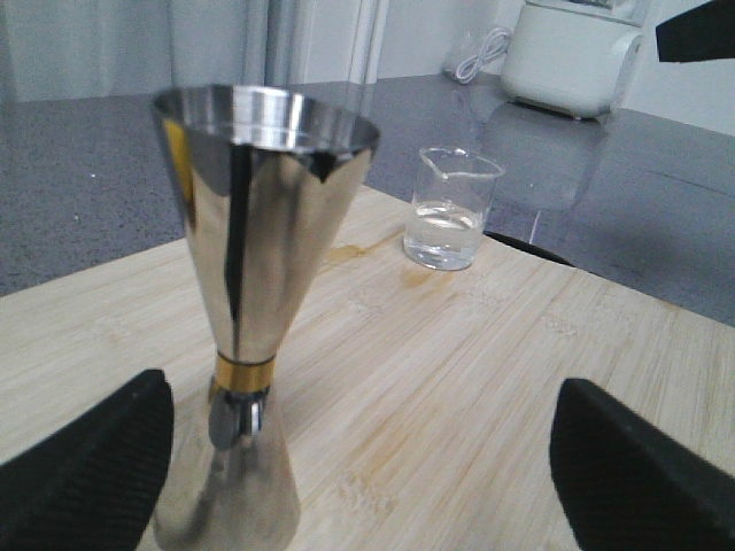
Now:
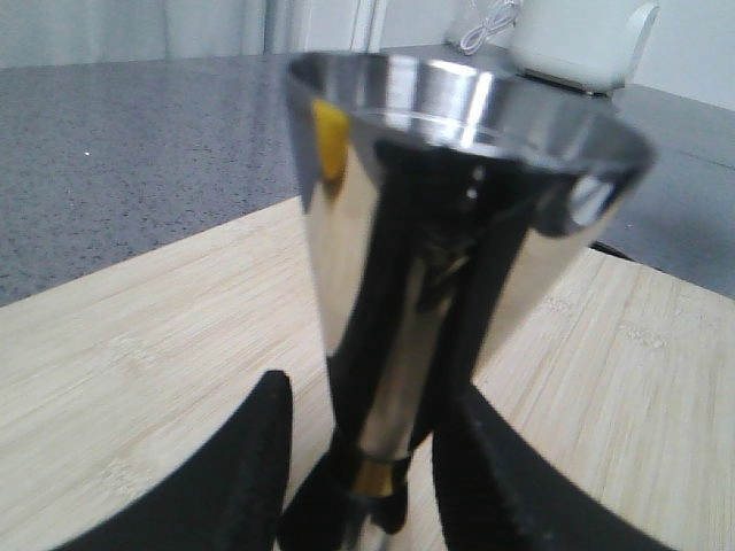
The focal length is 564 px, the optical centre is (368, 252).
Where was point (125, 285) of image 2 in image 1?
[113, 279]
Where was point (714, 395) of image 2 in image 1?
[611, 373]
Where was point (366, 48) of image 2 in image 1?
[364, 79]
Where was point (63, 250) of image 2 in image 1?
[66, 254]
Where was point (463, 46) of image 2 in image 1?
[458, 75]
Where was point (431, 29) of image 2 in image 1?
[427, 60]
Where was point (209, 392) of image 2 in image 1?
[172, 358]
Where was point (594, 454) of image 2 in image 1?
[488, 412]
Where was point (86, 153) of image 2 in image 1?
[93, 175]
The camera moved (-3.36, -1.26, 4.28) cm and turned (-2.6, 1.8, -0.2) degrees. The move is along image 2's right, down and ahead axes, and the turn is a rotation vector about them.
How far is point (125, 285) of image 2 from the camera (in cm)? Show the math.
Match in image 1: (113, 279)
Lens distortion: small
Corrected for the turn = (113, 279) rotated by (2.6, -1.8, 0.2) degrees = (92, 253)
Shift in x = 92 - 125 = -33 px
Pixels from centre = 92 - 368 = -276 px
Depth = (focal length * move right - pixels from centre * move ahead) / shift = (564 * (-3.36) - (-276) * 4.28) / (-33) = (-1895.04 - (-1181.28)) / (-33) = -713.76 / (-33) = 21.6 cm
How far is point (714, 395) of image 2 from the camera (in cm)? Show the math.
Match in image 1: (611, 373)
Lens distortion: small
Corrected for the turn = (611, 373) rotated by (2.6, -1.8, 0.2) degrees = (588, 346)
Shift in x = 588 - 714 = -126 px
Pixels from centre = 588 - 368 = 220 px
Depth = (focal length * move right - pixels from centre * move ahead) / shift = (564 * (-3.36) - 220 * 4.28) / (-126) = (-1895.04 - 941.6) / (-126) = -2836.64 / (-126) = 22.5 cm
